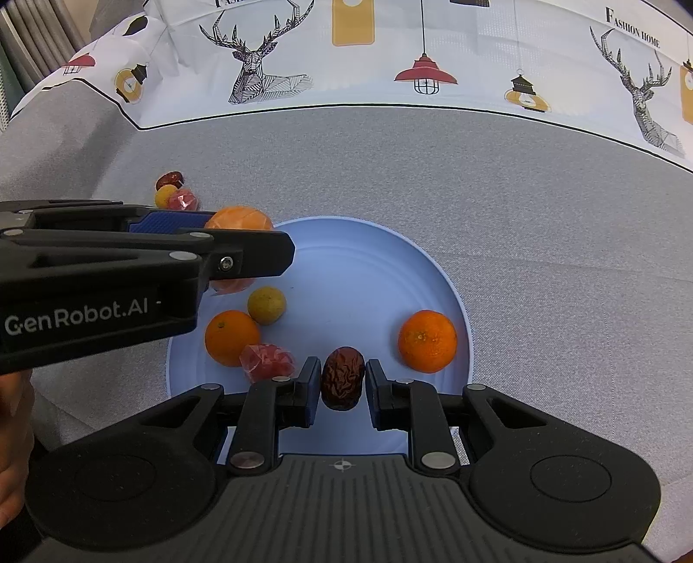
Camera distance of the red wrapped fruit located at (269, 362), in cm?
Approximately 18.5 centimeters.
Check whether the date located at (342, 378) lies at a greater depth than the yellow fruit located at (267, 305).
No.
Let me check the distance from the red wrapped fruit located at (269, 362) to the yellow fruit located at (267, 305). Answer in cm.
Approximately 4.5 centimeters.
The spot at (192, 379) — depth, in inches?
Approximately 8.1 inches.
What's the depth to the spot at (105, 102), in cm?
Approximately 31.3 centimeters.
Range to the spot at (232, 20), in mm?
Approximately 362 millimeters.
